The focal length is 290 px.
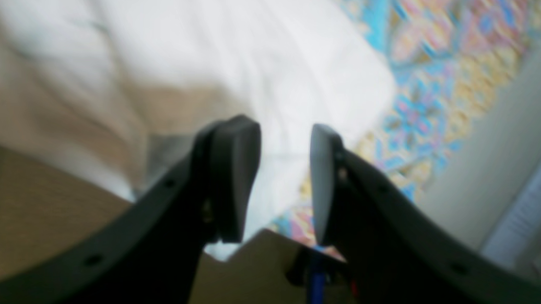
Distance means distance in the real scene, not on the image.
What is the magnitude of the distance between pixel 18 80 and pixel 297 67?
0.16 metres

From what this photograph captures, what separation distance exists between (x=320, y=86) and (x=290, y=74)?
2.7cm

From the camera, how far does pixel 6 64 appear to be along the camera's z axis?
5.67 inches

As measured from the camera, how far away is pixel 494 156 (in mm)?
330

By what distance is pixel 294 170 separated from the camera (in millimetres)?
230

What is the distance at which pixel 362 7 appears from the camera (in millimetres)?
206

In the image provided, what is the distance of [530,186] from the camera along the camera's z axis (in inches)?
15.24

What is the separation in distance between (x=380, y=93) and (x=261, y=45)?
0.11 m

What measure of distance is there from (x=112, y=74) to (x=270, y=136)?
106 millimetres

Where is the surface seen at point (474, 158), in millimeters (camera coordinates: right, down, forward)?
(230, 8, 318)

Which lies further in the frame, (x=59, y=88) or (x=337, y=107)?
(x=337, y=107)

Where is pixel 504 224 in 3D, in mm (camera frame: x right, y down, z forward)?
(329, 102, 393)

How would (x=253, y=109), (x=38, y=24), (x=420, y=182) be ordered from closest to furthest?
1. (x=38, y=24)
2. (x=253, y=109)
3. (x=420, y=182)

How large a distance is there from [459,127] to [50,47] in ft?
1.11

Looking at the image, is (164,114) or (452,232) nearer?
(164,114)

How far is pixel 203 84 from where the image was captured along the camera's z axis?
182 millimetres

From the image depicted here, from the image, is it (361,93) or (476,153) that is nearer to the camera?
(361,93)

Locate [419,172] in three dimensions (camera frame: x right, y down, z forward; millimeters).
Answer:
(152, 21, 290)

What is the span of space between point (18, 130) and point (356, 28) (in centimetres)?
22.0

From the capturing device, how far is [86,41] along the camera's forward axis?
15.3cm

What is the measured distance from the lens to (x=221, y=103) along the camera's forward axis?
190 mm

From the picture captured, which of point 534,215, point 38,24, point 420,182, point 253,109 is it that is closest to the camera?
point 38,24

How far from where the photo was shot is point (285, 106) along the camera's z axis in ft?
0.68
